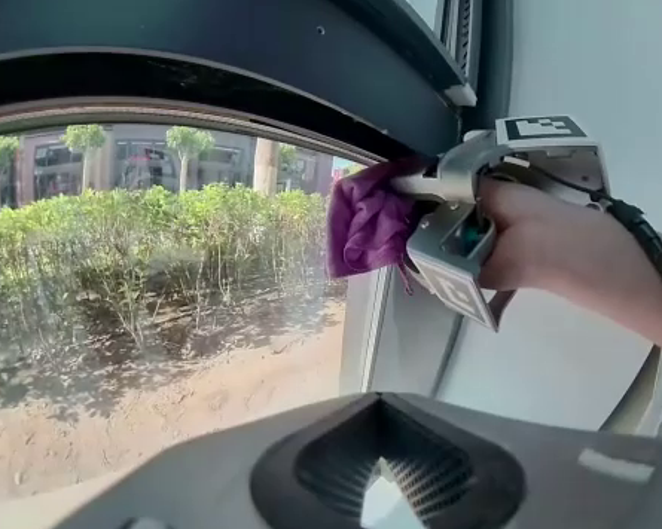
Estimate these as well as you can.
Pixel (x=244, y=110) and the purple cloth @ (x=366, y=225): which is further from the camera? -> the purple cloth @ (x=366, y=225)
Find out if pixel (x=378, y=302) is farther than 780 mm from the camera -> no
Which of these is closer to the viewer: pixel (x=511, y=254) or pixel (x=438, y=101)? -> pixel (x=511, y=254)
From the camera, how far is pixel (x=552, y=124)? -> 80 mm
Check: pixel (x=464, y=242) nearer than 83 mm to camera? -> no
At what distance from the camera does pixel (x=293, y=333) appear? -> 1189 mm
